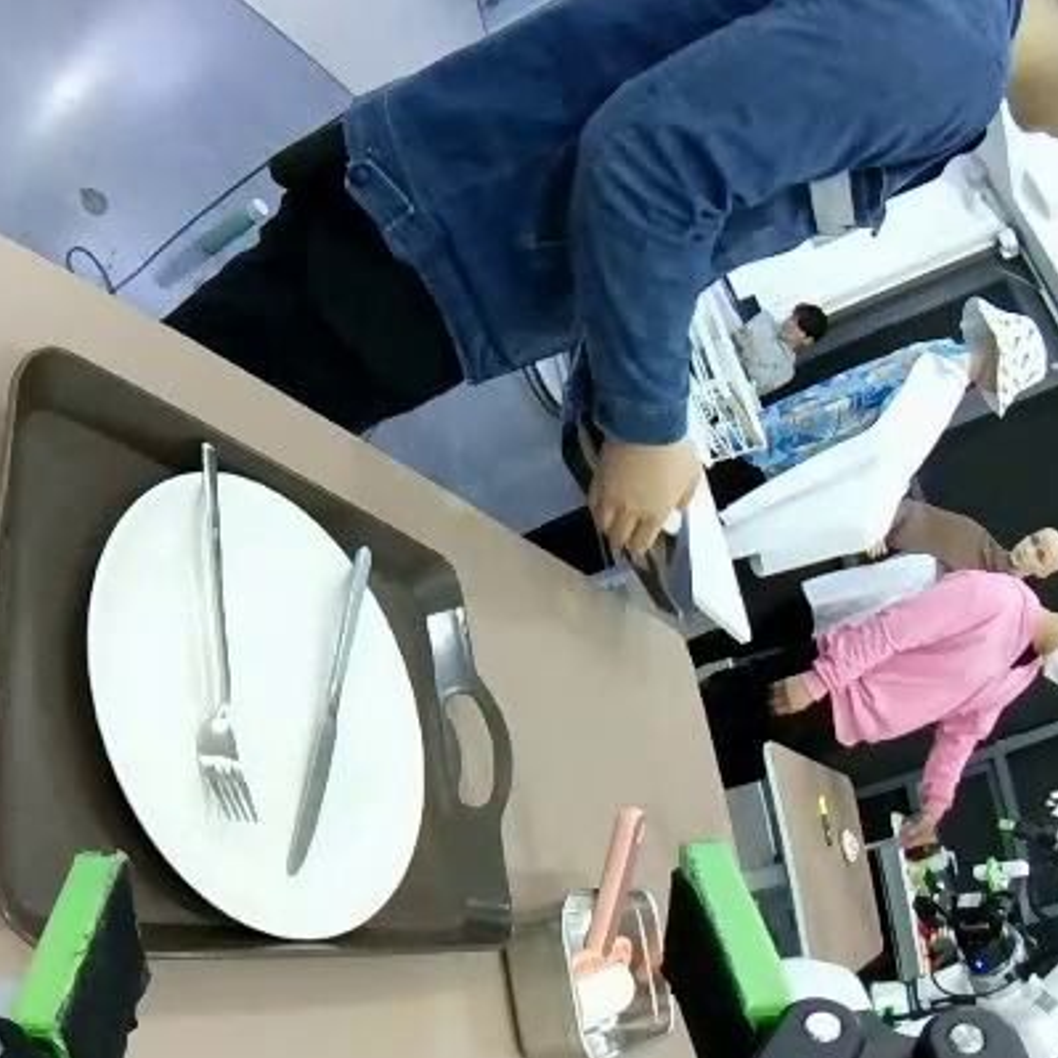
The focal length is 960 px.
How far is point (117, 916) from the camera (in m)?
0.13
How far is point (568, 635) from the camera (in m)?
0.92
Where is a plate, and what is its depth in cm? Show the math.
Location: (269, 669)
Opposite edges: (164, 481), (344, 931)
Size in pixels = sqrt((344 - 164)**2 + (931 - 481)**2) = 485 px
True size ~ 25.1 cm
Distance = focal length * true size / size in pixels = 960 * 25.1 / 485 = 49.7 cm
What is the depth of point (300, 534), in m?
0.57
